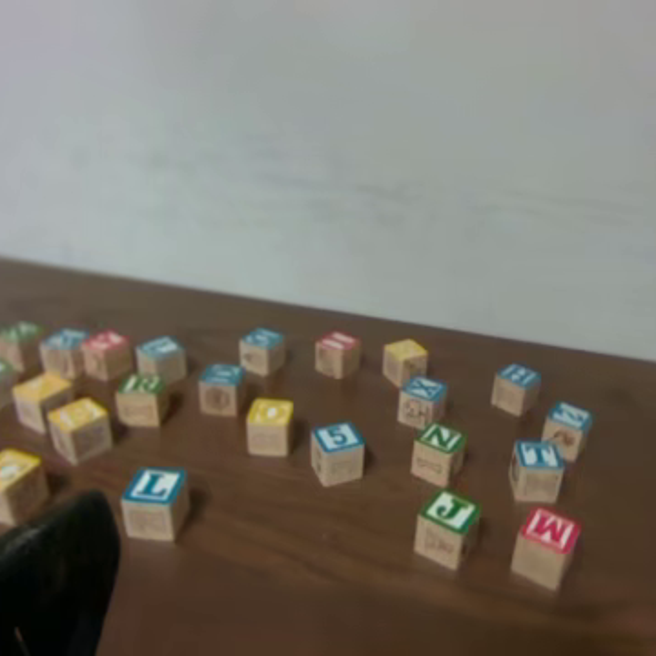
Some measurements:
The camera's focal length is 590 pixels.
[INFO] object width the green-edged cube at <449, 518>: 4 centimetres
